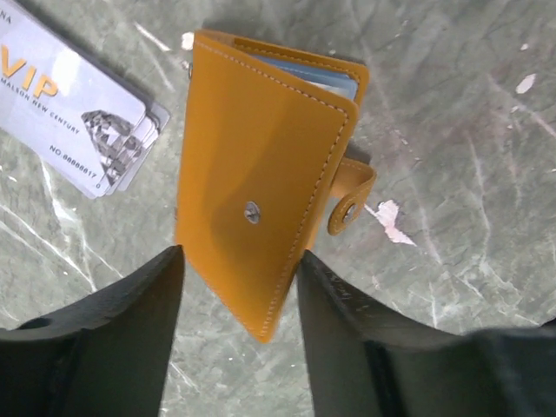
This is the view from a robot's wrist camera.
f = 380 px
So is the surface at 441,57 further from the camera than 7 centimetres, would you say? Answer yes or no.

yes

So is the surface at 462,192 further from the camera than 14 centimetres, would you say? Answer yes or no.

yes

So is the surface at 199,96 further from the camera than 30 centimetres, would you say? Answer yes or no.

no

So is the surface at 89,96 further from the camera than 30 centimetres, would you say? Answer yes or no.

no

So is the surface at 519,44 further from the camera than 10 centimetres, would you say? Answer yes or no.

yes

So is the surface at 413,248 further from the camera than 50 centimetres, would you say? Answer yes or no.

no

